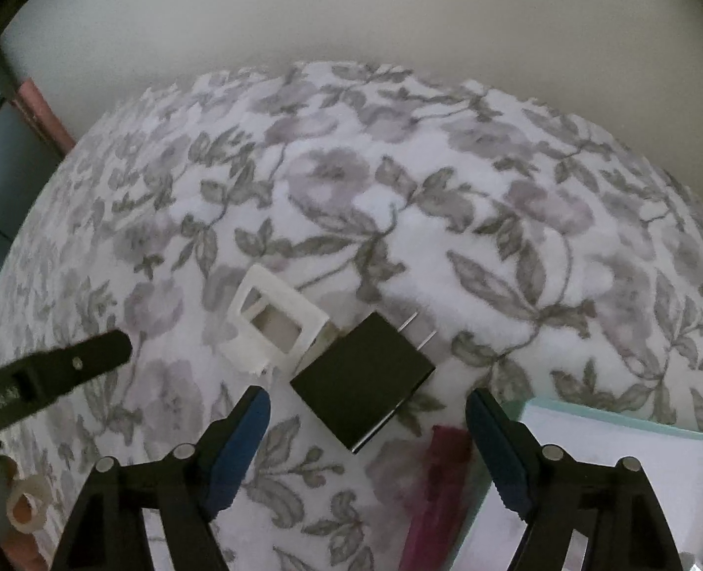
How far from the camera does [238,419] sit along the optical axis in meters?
0.082

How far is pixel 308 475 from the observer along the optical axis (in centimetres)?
13.0

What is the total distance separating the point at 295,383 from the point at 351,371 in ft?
0.080

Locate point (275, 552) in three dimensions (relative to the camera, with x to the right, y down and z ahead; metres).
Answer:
(-0.043, 0.141, 0.112)

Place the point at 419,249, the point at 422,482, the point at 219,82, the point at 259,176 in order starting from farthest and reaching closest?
1. the point at 219,82
2. the point at 259,176
3. the point at 419,249
4. the point at 422,482

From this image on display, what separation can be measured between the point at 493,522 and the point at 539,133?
0.943ft

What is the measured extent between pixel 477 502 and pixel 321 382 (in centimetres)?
8.4

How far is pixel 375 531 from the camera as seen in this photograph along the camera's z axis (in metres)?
0.114

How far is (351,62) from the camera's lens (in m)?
0.290

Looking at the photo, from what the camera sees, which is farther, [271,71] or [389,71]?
[271,71]

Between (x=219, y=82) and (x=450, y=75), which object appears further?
(x=219, y=82)

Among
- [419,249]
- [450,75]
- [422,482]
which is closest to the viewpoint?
[422,482]

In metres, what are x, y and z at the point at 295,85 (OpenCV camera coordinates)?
(-0.064, -0.222, 0.281)

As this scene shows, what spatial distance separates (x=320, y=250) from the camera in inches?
7.11

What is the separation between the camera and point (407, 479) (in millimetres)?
123

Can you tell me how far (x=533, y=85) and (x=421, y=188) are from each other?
226 mm

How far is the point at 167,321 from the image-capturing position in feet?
0.589

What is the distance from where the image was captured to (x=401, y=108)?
0.234 metres

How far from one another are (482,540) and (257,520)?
0.118m

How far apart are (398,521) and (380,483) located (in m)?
0.023

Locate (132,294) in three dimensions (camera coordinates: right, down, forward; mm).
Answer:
(-173, 3, 196)

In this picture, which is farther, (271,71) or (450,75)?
(271,71)

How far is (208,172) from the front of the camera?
23.6 centimetres
